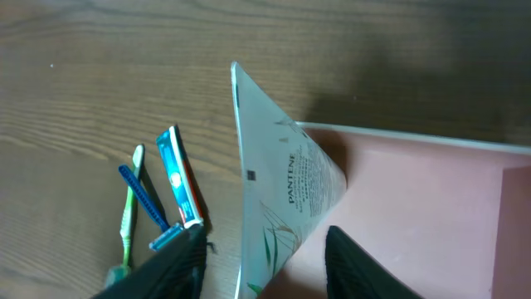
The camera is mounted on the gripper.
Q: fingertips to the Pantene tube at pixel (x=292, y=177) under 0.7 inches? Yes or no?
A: no
